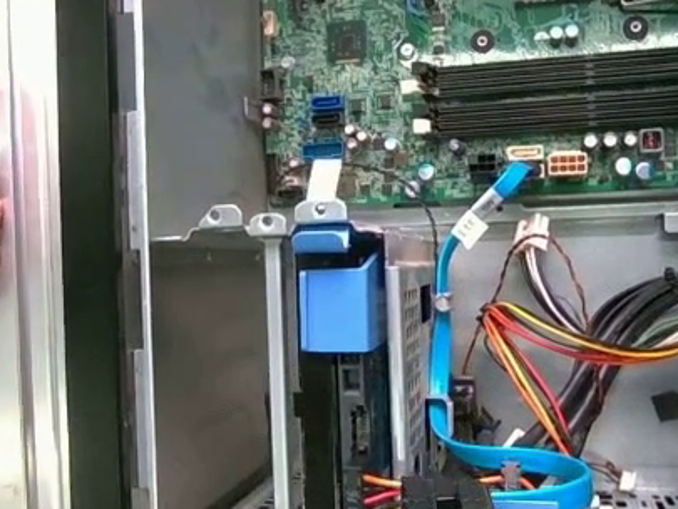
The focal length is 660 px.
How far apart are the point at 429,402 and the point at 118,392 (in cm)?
12.0

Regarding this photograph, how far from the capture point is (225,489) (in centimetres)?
30.2

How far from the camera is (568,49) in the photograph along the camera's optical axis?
322mm

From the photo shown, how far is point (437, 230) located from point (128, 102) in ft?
0.598

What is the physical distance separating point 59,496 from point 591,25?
41.7 centimetres

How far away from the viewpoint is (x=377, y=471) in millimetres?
210

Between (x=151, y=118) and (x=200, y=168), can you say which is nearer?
(x=151, y=118)

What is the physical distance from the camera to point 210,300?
308mm

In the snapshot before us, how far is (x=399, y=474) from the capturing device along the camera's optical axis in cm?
21.4

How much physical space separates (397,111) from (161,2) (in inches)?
4.99

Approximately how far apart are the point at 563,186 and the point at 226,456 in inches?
8.16

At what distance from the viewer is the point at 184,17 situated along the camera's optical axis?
0.985ft

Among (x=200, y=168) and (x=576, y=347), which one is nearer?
(x=576, y=347)

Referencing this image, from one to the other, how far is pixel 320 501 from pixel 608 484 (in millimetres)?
187

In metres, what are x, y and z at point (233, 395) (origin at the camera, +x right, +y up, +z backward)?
(-0.050, -0.068, -0.325)

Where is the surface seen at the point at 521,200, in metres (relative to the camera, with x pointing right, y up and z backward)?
(0.094, 0.028, -0.335)

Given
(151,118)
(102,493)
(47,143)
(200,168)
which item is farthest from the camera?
(47,143)

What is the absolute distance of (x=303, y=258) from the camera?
21.3 cm

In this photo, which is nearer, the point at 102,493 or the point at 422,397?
the point at 102,493

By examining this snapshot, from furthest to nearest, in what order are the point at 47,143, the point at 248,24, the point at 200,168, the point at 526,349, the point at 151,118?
the point at 47,143
the point at 248,24
the point at 526,349
the point at 200,168
the point at 151,118

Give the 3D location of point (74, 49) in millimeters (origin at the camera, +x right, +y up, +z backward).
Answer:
(-84, 65, -217)

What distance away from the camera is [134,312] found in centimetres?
21.9

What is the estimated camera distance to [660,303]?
277mm
